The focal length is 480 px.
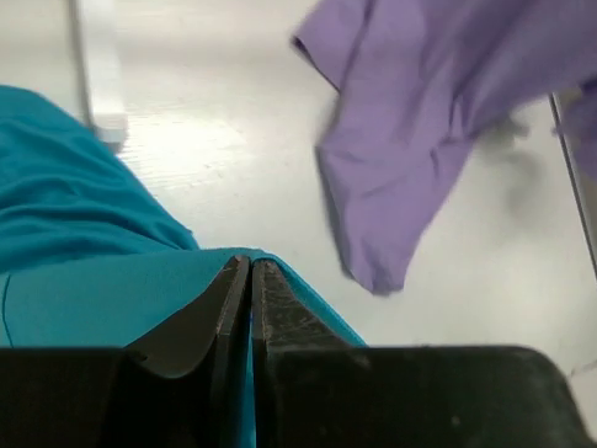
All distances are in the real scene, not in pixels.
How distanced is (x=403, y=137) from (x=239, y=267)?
427mm

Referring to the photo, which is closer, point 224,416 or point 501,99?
point 224,416

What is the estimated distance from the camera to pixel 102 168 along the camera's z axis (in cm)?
37.7

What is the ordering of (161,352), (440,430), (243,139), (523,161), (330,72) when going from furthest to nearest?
1. (523,161)
2. (330,72)
3. (243,139)
4. (161,352)
5. (440,430)

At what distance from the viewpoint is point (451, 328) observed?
56.2cm

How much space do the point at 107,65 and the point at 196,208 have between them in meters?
0.147

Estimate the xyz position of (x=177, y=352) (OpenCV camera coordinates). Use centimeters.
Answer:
(-1.9, 2.0, 7.6)

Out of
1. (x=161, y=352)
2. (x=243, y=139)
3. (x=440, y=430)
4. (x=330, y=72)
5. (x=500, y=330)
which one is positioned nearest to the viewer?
(x=440, y=430)

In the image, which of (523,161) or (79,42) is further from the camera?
(523,161)

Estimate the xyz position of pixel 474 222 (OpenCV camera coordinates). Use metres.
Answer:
(0.213, -0.003, 0.597)

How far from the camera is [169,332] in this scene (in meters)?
0.085

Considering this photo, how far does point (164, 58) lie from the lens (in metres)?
0.446

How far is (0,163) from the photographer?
0.353 meters

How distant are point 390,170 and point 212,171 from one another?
0.618 ft

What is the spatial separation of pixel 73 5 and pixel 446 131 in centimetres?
40.7

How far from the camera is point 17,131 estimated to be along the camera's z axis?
357mm

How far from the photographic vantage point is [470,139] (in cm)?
60.1

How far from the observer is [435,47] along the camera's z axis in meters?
0.555

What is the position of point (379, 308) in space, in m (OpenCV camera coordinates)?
(0.086, 0.089, 0.521)

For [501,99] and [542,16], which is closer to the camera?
[542,16]

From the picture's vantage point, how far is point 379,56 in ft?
1.759

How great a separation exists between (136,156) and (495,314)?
1.480 ft

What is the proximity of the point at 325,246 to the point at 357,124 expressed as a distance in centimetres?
13.2
